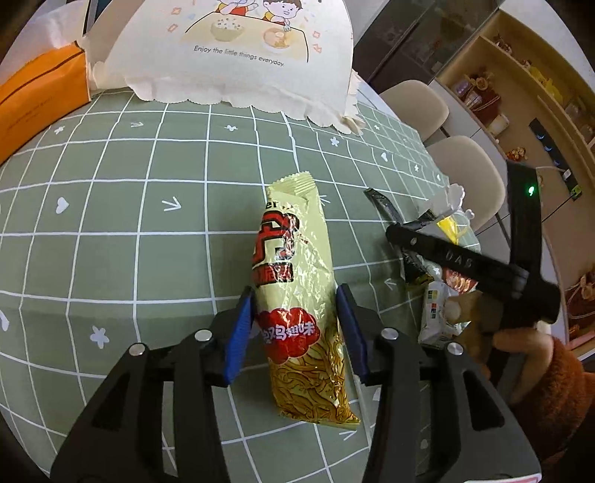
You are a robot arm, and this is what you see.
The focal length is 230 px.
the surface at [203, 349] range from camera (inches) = 2.7
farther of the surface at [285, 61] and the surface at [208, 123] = surface at [285, 61]
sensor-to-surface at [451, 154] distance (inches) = 29.9
